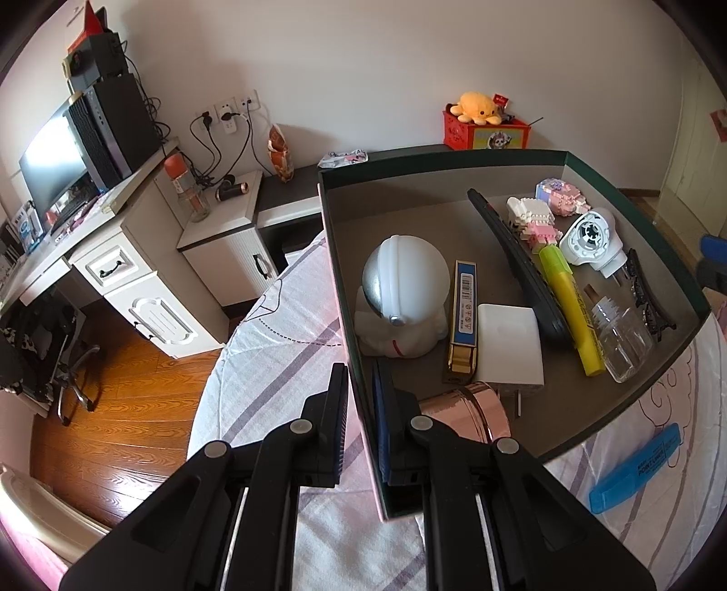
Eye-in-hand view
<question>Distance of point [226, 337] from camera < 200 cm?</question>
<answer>yes</answer>
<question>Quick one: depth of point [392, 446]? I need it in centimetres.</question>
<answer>6.9 cm from the camera.</answer>
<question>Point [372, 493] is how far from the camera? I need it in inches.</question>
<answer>4.7 in.</answer>
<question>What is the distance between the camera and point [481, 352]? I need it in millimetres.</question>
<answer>Somewhere near 137 mm.</answer>
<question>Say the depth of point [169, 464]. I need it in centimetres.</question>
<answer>Looks like 75.8 cm.</answer>
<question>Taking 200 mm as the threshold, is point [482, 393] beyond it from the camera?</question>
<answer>no</answer>
